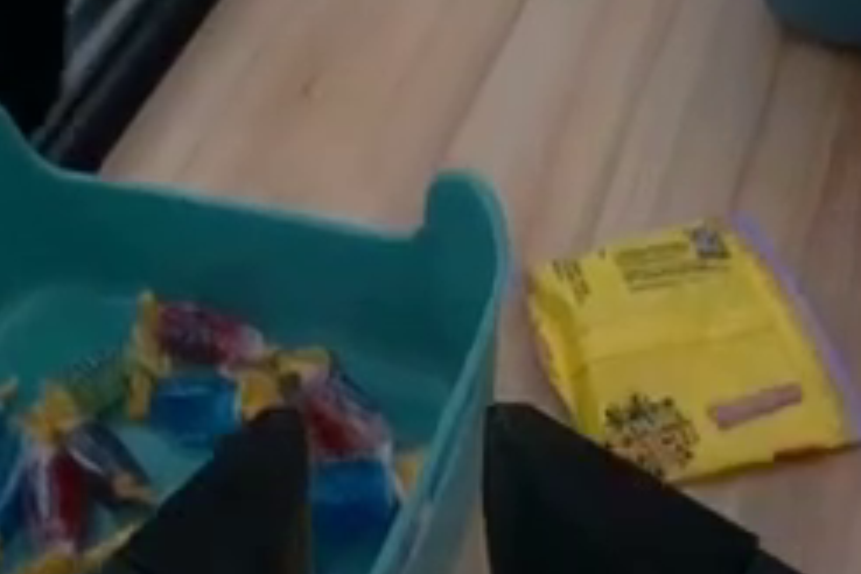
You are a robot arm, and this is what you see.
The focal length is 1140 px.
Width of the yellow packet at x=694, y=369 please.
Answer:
0.071 m
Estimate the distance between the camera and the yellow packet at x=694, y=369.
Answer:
0.300 m
